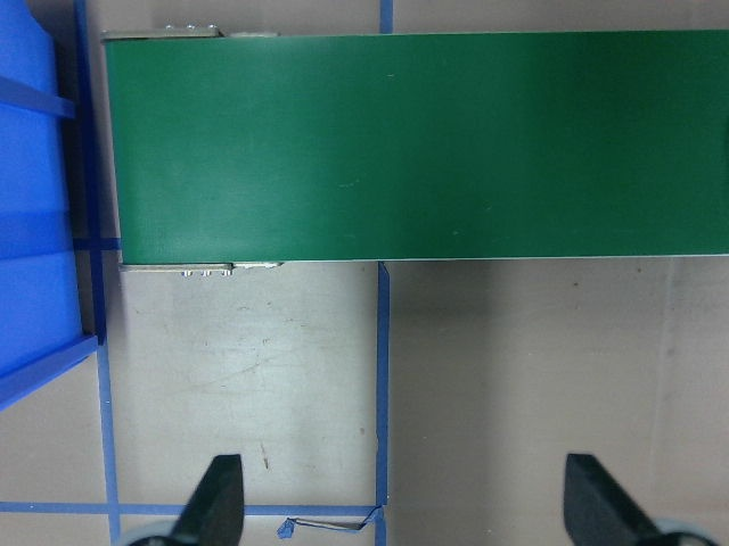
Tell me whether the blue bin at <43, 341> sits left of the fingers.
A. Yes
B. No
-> A
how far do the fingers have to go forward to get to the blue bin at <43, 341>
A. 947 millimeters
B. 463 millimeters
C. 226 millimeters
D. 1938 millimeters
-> C
